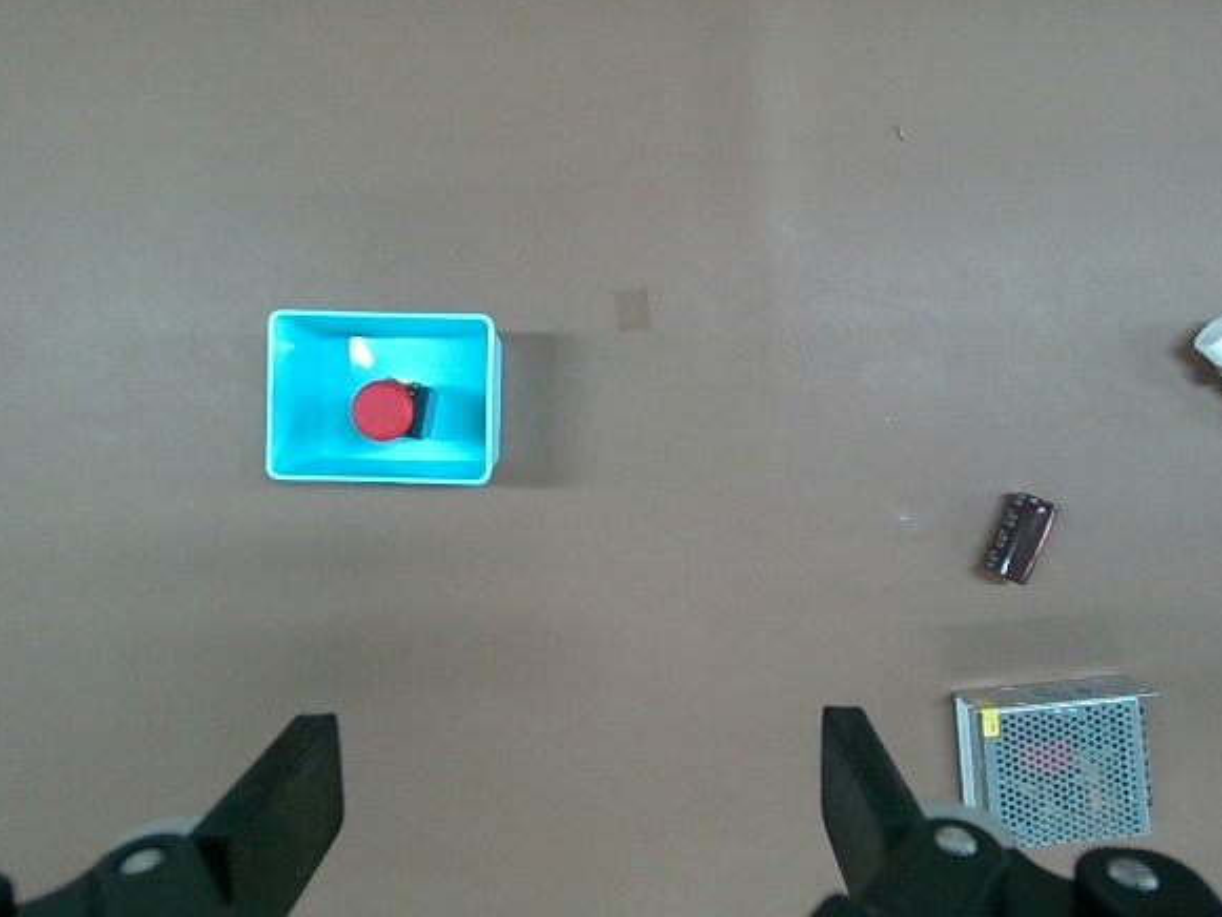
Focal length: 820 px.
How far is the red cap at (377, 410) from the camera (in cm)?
51.1
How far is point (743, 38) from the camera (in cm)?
58.1
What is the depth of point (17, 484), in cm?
58.6
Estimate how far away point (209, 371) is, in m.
0.58
